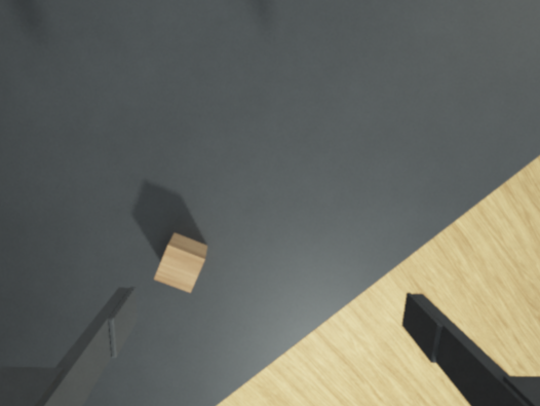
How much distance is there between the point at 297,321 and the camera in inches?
7.69

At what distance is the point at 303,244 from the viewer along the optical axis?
0.185 metres

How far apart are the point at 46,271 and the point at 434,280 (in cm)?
114.1

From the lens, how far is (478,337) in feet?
3.792

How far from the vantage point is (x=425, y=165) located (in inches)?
7.23

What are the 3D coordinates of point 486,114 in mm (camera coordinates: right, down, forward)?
(114, -47, 181)

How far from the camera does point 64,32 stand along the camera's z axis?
14.6cm

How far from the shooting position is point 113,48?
0.495ft

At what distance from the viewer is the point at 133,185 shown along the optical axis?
0.544 feet

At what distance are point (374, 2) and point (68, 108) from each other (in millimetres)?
158

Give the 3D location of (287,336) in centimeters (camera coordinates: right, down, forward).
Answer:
(1.0, 8.0, 19.7)

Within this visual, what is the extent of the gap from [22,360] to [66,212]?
0.313 feet

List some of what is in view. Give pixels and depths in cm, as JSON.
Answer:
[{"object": "block", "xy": [182, 262], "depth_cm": 15.8}]

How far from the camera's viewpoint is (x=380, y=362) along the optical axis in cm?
113.1

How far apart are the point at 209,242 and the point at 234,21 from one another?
11.2 cm
